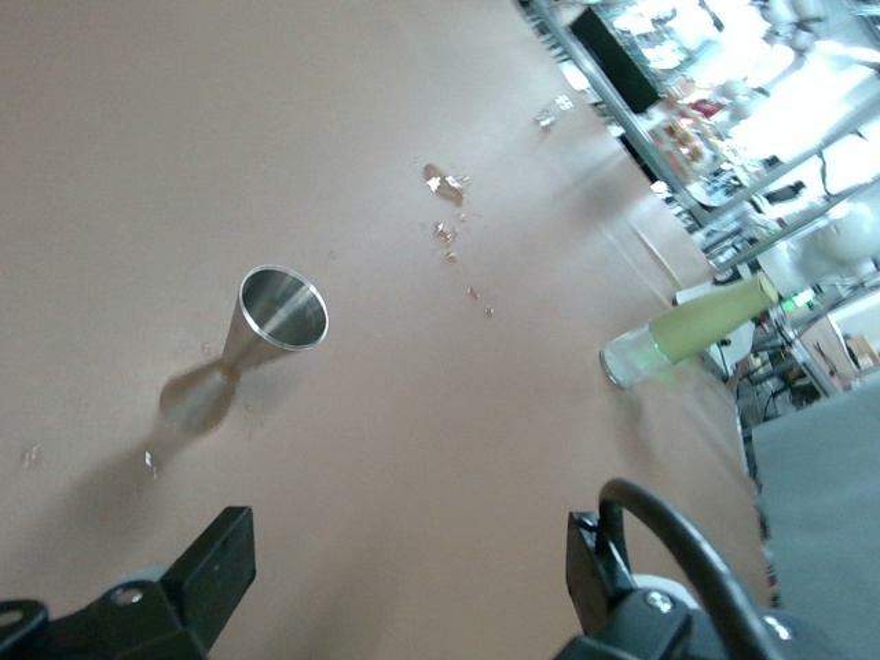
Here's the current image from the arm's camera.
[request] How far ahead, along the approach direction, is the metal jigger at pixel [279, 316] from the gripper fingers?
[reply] 4.8 inches
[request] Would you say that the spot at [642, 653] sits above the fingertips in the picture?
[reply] no
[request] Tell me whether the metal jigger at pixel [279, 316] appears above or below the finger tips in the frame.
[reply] above
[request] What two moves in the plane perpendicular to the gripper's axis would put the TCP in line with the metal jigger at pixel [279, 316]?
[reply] left: 3.0 inches, up: 2.4 inches
